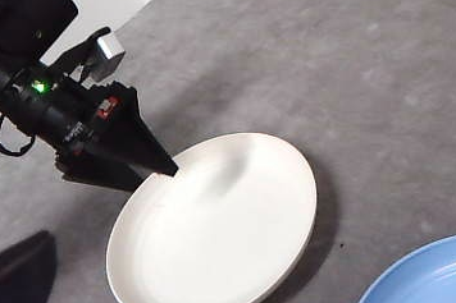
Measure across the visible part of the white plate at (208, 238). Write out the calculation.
Actual span ≈ 19.7 cm
Edges: (121, 302), (306, 161)
Apparent span = √((306 − 121)² + (302 − 161)²) = 233 px
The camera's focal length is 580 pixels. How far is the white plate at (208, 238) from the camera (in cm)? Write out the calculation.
Distance = focal length × actual span ÷ apparent span = 580 × 19.7 ÷ 233 = 49.0 cm
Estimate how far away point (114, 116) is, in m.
0.479
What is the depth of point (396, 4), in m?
0.679
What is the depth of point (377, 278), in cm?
40.5
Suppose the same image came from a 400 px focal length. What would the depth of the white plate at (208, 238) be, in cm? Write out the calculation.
Distance = focal length × actual span ÷ apparent span = 400 × 19.7 ÷ 233 = 33.8 cm
